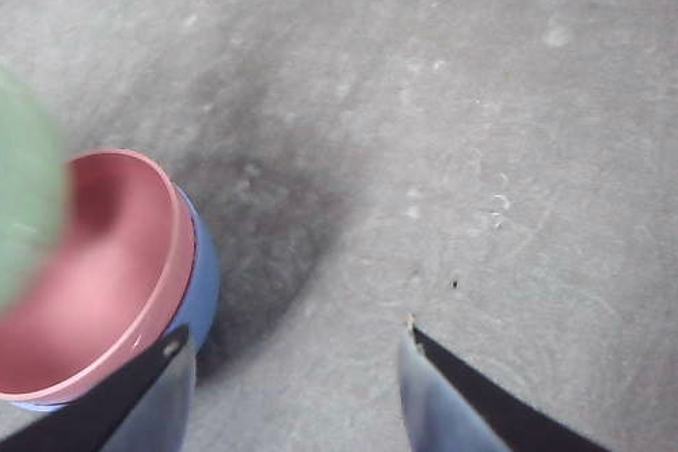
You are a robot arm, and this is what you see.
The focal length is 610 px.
In this wrist-cam shot, is the red bowl at column 84, row 293 right of the fingers? (Y/N)
=> N.
How far ahead, along the approach direction, is the red bowl at column 84, row 293 from the gripper fingers?
=> Ignoring sideways offset, the red bowl at column 84, row 293 is ahead of the fingertips along the gripper's pointing direction by 0.229m.
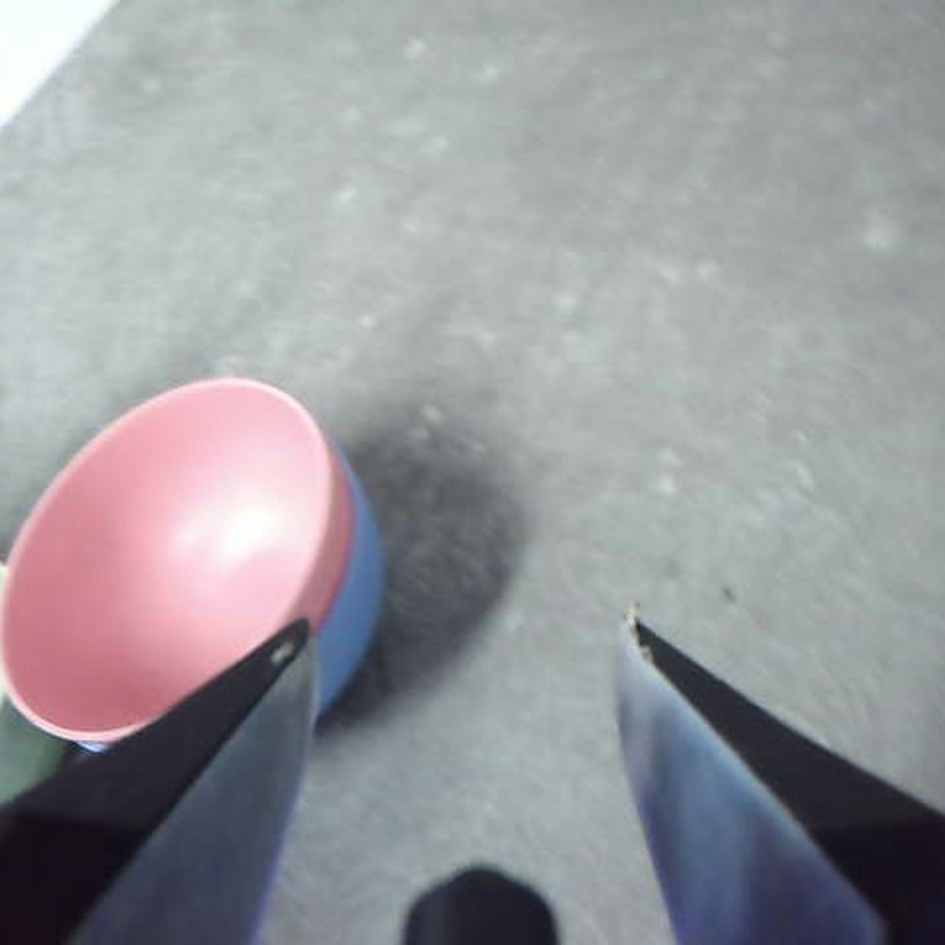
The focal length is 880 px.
In this wrist-cam shot, is the red bowl at column 176, row 554 right of the fingers? (Y/N)
=> N.
How far ahead, along the approach direction, is the blue bowl at column 355, row 591 from the gripper fingers?
=> Ignoring sideways offset, the blue bowl at column 355, row 591 is ahead of the fingertips along the gripper's pointing direction by 0.165m.
